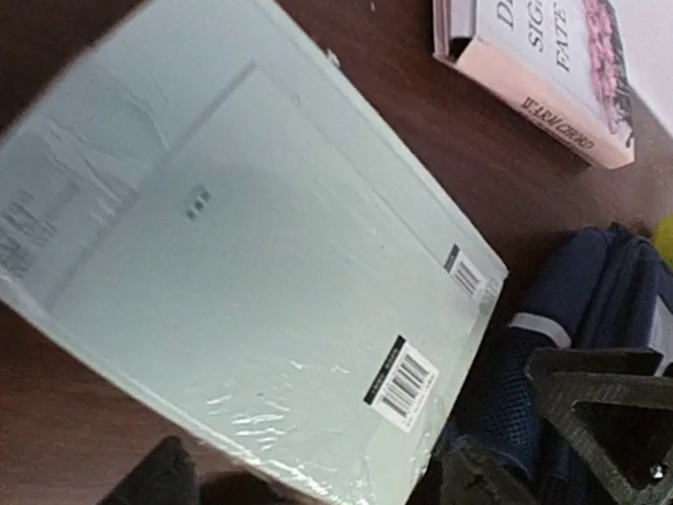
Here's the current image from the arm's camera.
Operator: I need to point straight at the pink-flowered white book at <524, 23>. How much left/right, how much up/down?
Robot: Right 4.9 in, then up 3.4 in.
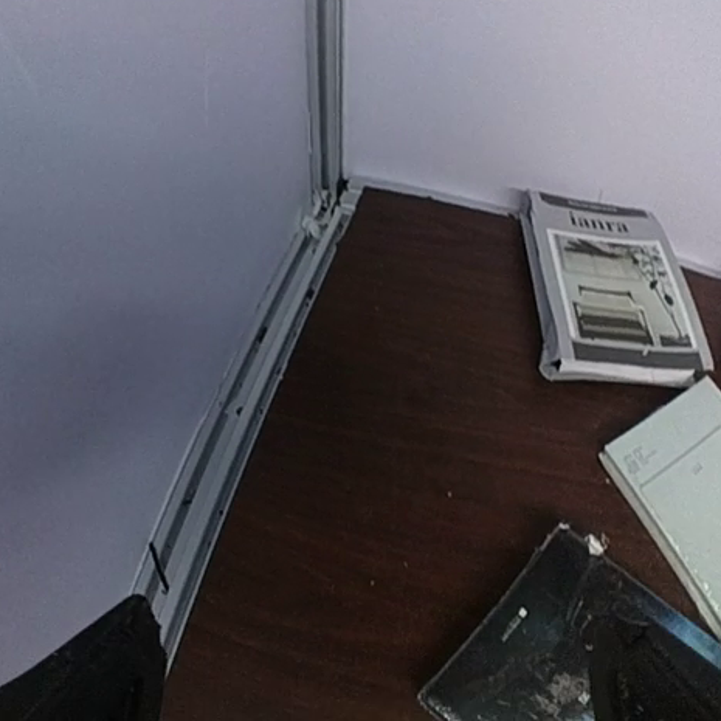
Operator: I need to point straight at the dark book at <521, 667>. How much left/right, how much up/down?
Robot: Right 3.6 in, then down 7.8 in.
